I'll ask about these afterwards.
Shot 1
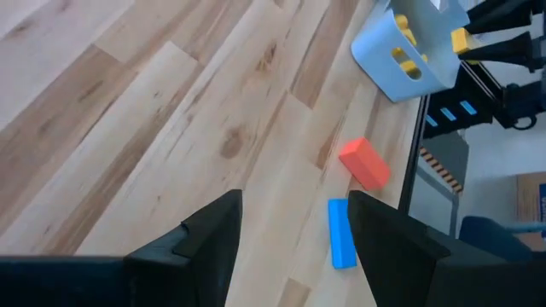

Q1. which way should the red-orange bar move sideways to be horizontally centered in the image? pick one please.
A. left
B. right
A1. A. left

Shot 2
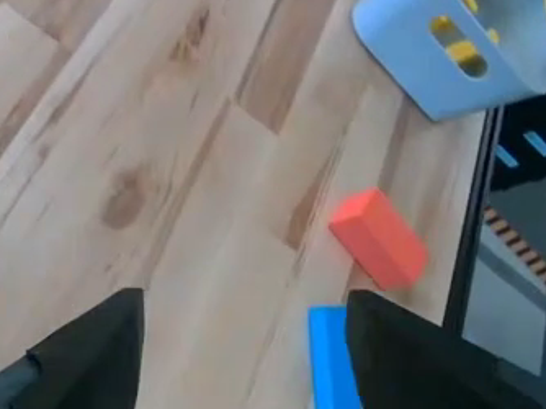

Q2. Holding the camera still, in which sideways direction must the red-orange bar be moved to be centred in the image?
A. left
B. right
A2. A. left

